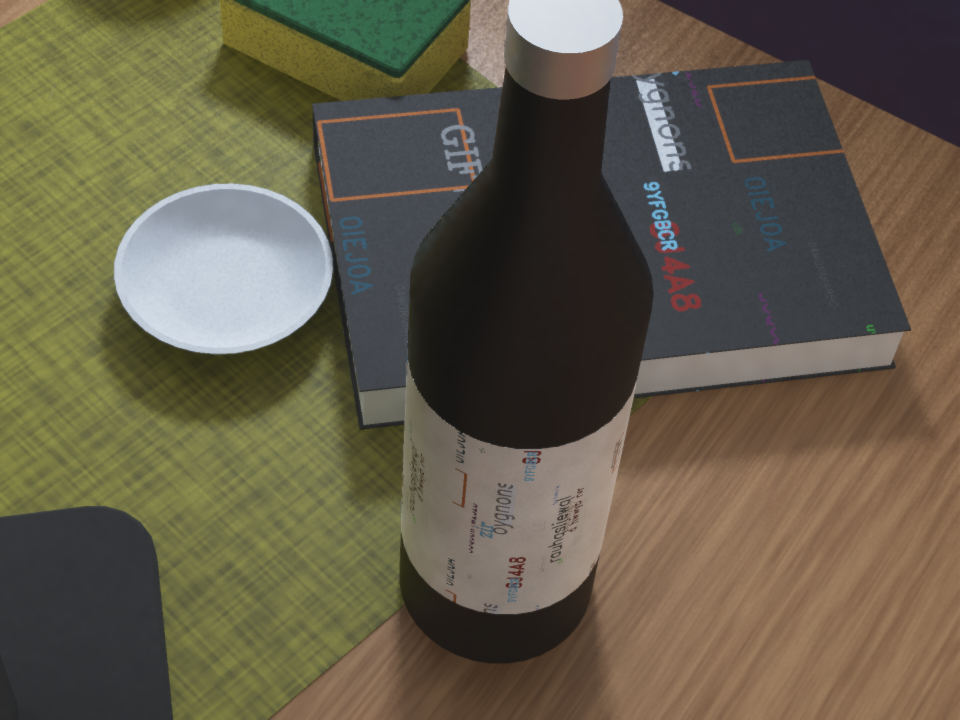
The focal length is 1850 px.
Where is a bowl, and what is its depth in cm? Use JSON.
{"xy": [223, 268], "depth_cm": 80.4}
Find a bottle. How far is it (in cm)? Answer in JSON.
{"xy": [523, 356], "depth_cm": 54.9}
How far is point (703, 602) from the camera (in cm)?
72.6
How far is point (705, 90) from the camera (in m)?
0.848
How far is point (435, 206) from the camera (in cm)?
79.9
